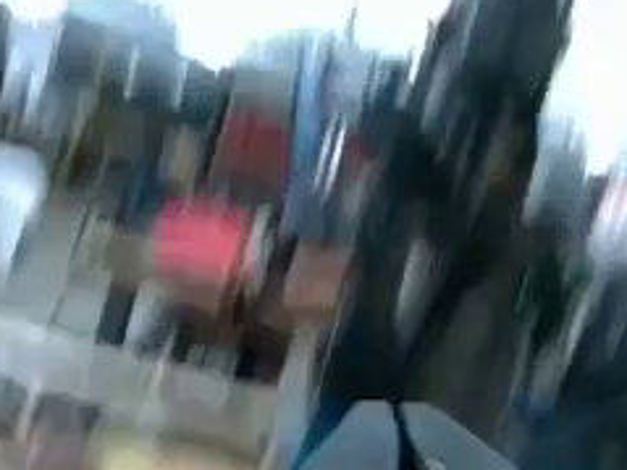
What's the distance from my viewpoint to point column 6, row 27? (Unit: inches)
Its depth is about 187.2 in.

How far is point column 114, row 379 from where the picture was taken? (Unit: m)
Looks like 0.864 m.

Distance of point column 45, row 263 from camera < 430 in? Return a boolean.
True

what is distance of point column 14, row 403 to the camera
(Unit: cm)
Around 70.6 cm.

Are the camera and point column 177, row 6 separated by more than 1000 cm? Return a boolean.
False

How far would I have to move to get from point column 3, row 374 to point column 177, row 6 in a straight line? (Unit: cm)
It comes to 390.4 cm.

